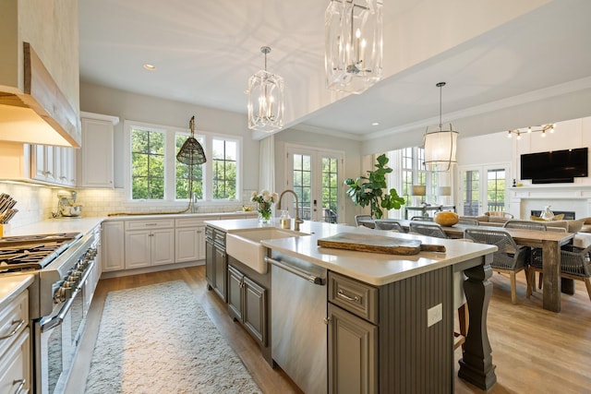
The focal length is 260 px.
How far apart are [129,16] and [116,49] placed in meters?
0.79

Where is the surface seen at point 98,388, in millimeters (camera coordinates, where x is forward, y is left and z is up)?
(1703, 1288, -1255)

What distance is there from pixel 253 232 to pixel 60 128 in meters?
1.83

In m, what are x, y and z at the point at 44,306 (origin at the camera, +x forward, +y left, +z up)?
(1.19, 1.14, -0.50)

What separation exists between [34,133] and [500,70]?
476cm

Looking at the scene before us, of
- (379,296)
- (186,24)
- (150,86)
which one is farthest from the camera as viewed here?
(150,86)

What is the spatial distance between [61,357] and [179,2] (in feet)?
9.26

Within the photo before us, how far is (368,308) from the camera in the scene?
3.72 feet

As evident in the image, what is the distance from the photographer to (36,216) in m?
3.13

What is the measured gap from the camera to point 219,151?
535 centimetres

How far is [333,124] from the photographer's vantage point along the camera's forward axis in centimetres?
612

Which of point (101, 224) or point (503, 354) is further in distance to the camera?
point (101, 224)

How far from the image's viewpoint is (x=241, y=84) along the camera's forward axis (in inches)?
159

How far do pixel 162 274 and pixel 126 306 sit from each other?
1232 mm

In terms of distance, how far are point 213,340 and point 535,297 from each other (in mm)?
3715

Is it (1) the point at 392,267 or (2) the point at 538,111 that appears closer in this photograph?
(1) the point at 392,267

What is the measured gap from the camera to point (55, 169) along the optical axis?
9.15 ft

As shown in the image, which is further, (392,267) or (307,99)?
(307,99)

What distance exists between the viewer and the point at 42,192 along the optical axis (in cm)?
335

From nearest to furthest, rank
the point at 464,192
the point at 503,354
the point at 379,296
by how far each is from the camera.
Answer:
the point at 379,296, the point at 503,354, the point at 464,192

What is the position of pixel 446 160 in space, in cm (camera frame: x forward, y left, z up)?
(360, -208, 51)

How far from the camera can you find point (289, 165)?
595 centimetres

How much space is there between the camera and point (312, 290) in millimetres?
1463
